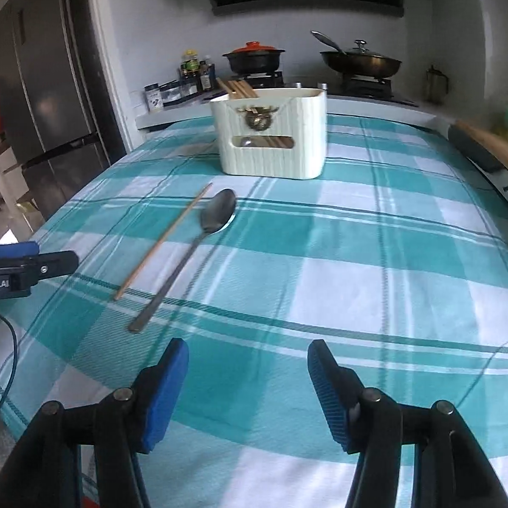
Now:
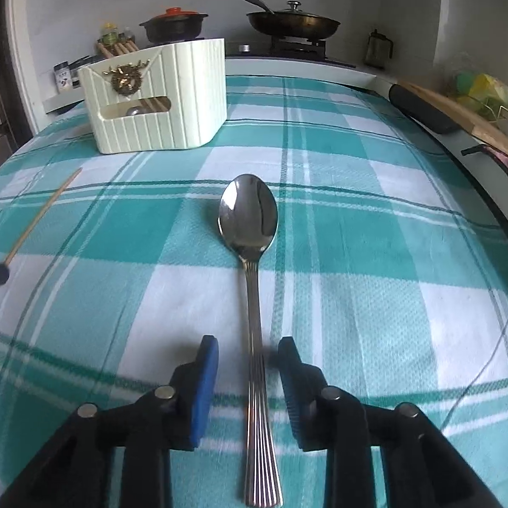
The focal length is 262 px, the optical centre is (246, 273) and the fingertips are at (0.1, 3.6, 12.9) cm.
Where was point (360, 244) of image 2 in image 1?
[431, 255]
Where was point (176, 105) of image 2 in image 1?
[299, 145]
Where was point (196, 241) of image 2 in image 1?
[328, 244]
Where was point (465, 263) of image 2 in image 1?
[500, 271]
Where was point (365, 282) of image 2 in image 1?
[434, 277]
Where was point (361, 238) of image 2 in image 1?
[431, 250]
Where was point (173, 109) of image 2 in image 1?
[296, 147]
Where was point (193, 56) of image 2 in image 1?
[312, 108]
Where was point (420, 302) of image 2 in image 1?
[468, 292]
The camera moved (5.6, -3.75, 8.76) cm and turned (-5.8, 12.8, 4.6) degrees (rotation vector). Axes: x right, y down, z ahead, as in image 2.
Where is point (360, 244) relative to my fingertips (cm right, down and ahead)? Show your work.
Match in image 1: (431, 255)
Lens distortion: too large to triangulate
Depth by eye ≈ 17.3 cm
Right of the camera ≈ 8.1 cm
Down from the camera ≈ -2.1 cm
From the fingertips = (right, down, depth) − fingertips = (8.1, -2.1, 17.3) − (0.1, 3.6, 12.9) = (8.0, -5.7, 4.4) cm
Between the fingers? no
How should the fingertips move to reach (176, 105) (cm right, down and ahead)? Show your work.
Match in image 1: (299, 145)
Lens distortion: too large to triangulate
Depth by eye ≈ 22.1 cm
Right of the camera ≈ -7.1 cm
Down from the camera ≈ -17.2 cm
From the fingertips = (right, down, depth) − fingertips = (-7.1, -17.2, 22.1) − (0.1, 3.6, 12.9) = (-7.2, -20.8, 9.2) cm
Between the fingers? no
